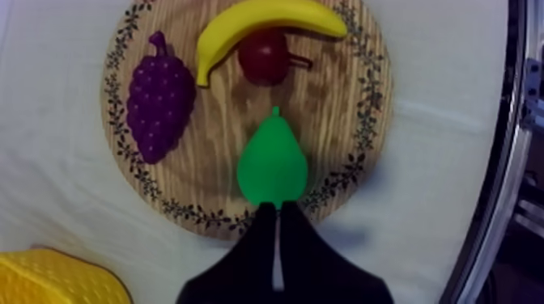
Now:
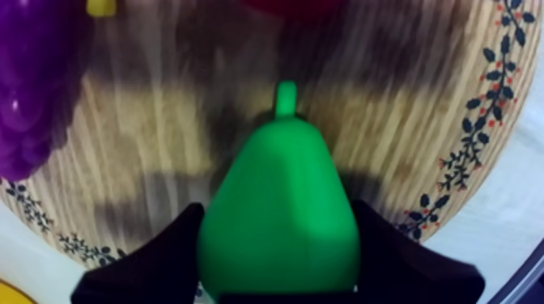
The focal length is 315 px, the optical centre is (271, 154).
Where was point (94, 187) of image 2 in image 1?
[189, 169]
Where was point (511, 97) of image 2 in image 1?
[381, 97]
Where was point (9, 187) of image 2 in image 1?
[137, 173]
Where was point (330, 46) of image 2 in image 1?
[290, 92]
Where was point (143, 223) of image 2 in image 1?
[214, 186]
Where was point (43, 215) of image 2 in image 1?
[155, 189]
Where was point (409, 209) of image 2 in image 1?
[344, 163]
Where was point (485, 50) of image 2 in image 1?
[359, 78]
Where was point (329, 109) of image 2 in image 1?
[294, 119]
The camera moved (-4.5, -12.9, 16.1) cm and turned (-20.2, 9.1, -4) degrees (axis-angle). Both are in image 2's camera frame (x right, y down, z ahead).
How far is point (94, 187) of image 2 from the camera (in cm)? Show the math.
In image 1: (189, 169)
Lens distortion: too large to triangulate
Depth ≈ 15.3 cm
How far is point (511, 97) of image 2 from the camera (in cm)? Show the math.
In image 1: (381, 97)
Lens distortion: too large to triangulate
Depth ≈ 11.9 cm
